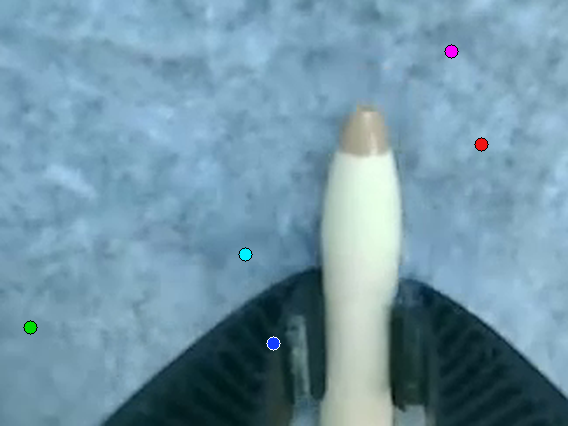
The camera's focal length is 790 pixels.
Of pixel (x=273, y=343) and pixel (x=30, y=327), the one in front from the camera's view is pixel (x=273, y=343).
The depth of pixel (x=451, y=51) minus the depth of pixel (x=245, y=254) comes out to -2.0 cm.
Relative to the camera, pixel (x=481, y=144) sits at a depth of 12.0 cm.
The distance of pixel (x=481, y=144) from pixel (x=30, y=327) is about 8.3 cm.
